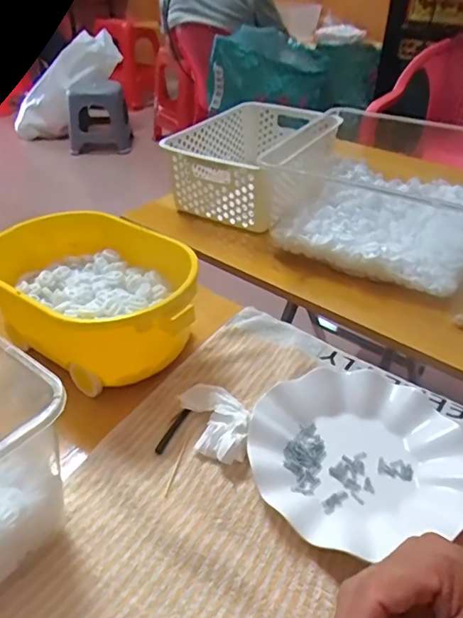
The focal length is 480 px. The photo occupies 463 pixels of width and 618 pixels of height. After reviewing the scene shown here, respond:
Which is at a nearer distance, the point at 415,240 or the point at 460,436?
the point at 460,436

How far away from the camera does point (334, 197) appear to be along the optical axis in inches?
29.15

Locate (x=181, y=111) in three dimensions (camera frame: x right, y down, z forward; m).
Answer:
(-0.231, -0.908, 2.226)

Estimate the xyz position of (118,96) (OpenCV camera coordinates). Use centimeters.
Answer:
(-52.9, -99.4, 225.6)

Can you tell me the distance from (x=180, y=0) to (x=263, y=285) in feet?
4.54

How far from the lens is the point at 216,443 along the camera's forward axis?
1.375 feet

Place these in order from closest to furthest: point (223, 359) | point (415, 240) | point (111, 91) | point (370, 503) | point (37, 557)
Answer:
point (37, 557) → point (370, 503) → point (223, 359) → point (415, 240) → point (111, 91)

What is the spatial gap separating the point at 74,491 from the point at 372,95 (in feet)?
6.06

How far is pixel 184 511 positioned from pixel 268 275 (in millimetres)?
357

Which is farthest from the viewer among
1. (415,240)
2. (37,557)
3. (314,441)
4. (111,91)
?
(111,91)

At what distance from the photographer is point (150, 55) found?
2.58 m

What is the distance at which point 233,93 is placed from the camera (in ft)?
4.70

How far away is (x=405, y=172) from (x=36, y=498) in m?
0.96

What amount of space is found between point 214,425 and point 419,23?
5.189 feet

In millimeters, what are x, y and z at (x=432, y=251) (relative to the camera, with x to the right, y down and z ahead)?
(262, -76, 631)

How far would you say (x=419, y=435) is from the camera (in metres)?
0.43

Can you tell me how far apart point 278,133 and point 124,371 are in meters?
0.63

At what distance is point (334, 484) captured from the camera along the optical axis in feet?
1.31

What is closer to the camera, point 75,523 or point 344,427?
point 75,523

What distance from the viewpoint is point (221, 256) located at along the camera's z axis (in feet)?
2.33

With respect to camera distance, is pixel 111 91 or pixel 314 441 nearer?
pixel 314 441

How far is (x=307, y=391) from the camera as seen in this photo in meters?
0.46

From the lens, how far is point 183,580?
344 mm
